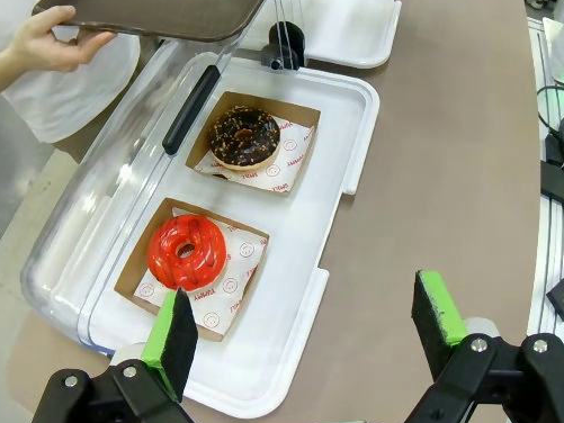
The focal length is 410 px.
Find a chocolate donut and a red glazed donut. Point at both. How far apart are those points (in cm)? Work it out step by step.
Chocolate donut: pixel (245, 134), depth ≈ 52.5 cm
Red glazed donut: pixel (195, 271), depth ≈ 43.0 cm
Gap in the image plane ≈ 16.5 cm
Depth gap = 52.5 - 43.0 = 9.5 cm
Straight-line distance = sqrt(gap in the image plane^2 + depth gap^2) = sqrt(16.5^2 + 9.5^2) = 19.0 cm
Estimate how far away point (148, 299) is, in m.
0.44
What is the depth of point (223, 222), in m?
0.47
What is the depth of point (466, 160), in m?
0.51
